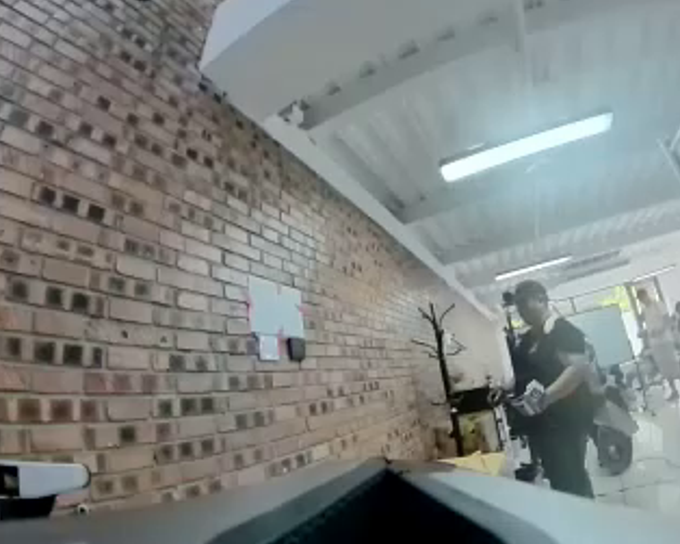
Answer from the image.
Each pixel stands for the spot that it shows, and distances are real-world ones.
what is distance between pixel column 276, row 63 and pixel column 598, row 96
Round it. 7 feet
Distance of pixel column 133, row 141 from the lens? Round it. 3 feet
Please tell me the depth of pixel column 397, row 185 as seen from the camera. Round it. 9 feet
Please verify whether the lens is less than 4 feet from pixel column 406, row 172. no
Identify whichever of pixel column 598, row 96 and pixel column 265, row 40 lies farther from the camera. pixel column 598, row 96
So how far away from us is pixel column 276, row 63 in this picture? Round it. 4 feet
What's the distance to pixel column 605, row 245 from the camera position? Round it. 10 feet
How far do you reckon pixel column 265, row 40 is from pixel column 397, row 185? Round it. 6 feet
